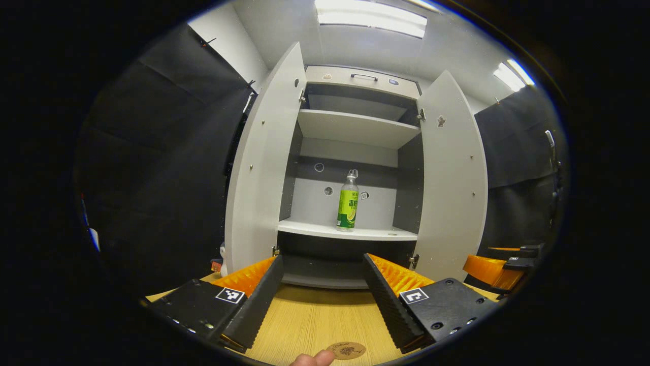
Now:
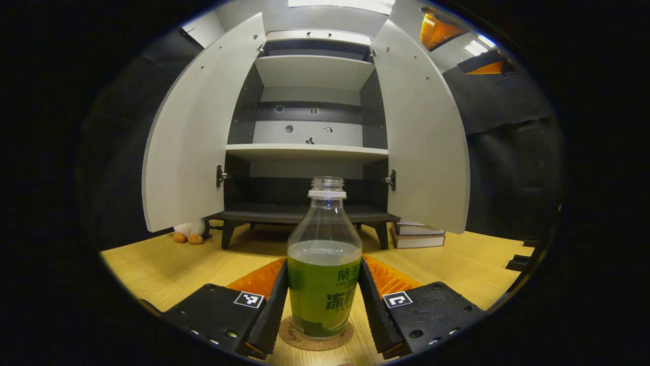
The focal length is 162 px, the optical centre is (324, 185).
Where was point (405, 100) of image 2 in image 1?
[444, 199]
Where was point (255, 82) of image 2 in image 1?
[297, 135]
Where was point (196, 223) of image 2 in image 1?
hidden
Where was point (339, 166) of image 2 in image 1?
hidden
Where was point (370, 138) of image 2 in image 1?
[402, 206]
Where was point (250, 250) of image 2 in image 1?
[290, 301]
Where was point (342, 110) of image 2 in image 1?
[379, 171]
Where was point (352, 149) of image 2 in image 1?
[388, 238]
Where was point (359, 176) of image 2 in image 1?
hidden
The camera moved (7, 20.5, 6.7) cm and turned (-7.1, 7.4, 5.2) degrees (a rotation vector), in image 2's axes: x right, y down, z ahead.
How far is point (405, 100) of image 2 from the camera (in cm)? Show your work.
Same point in image 1: (444, 199)
Lens distortion: too large to triangulate
Depth by eye: about 30.7 cm
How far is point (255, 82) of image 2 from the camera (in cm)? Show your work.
Same point in image 1: (297, 135)
Lens distortion: too large to triangulate
Depth by eye: about 48.2 cm
